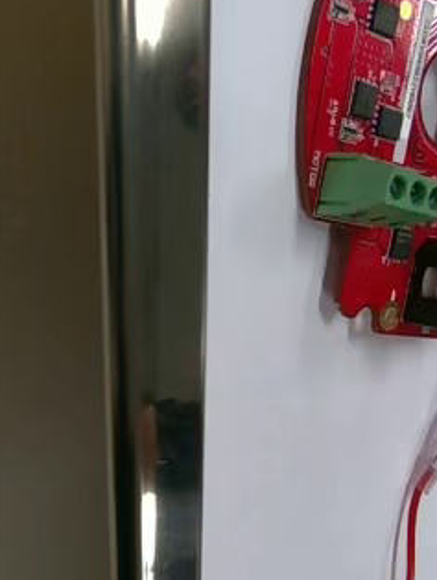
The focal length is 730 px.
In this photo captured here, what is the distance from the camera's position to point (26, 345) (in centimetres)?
12.8

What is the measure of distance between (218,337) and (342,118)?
5.5cm

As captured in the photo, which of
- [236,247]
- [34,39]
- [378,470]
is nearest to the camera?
[34,39]

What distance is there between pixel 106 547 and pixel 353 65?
116 mm

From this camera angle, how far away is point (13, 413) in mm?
129

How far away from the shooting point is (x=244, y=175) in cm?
15.6

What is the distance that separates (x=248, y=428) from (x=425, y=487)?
0.084 metres

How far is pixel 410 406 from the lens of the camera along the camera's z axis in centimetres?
21.4

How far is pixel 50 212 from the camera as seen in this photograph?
12.7cm

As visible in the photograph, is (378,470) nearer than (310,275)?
No

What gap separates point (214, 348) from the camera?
15.9cm

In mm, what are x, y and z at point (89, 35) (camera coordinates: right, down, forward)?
(-22, -42, 126)

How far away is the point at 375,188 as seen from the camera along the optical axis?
0.158 meters

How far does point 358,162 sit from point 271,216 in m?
0.021

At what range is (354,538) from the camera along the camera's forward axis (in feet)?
0.683

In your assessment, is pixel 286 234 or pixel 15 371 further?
pixel 286 234

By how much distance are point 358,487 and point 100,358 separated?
100mm

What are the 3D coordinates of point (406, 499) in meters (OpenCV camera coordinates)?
(0.058, 0.065, 0.223)

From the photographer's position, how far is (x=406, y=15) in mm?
173

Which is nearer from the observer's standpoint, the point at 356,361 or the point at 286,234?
the point at 286,234

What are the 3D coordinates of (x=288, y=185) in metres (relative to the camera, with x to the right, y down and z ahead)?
(0.015, -0.022, 0.164)

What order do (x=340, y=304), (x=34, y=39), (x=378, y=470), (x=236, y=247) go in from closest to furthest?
(x=34, y=39), (x=236, y=247), (x=340, y=304), (x=378, y=470)

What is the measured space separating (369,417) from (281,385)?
0.128ft
